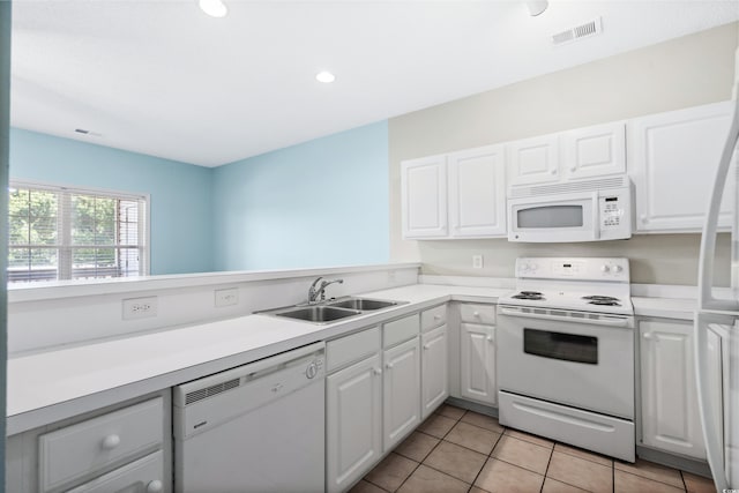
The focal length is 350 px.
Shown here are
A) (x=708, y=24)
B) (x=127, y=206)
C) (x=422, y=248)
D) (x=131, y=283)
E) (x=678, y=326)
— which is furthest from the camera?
(x=127, y=206)

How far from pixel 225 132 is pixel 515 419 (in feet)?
13.6

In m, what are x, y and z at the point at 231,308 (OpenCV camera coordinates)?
(-0.73, 0.33, 1.82)

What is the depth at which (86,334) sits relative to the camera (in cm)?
134

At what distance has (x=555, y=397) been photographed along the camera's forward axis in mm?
2148

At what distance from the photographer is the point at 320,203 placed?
440 centimetres

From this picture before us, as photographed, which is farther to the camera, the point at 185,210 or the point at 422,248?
the point at 185,210

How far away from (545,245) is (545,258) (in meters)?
0.11

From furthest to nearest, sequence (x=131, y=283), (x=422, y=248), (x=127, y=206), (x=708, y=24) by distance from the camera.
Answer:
(x=127, y=206) → (x=422, y=248) → (x=708, y=24) → (x=131, y=283)

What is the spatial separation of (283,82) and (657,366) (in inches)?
131

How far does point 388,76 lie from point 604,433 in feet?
9.53

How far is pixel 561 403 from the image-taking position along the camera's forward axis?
7.00 feet

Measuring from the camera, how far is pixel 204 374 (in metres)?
1.08

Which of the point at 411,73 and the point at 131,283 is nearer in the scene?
the point at 131,283

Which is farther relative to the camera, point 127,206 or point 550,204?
point 127,206

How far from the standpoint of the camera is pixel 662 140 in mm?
2174

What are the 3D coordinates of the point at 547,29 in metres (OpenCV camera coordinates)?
(1.18, -1.44, 2.30)

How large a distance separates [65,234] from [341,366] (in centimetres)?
465

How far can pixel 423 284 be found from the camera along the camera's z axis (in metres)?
3.38

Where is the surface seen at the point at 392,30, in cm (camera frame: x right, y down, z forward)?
(15, -143, 229)

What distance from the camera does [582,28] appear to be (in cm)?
228

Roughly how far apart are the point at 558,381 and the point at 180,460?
2067 millimetres

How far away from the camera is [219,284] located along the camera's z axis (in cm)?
177
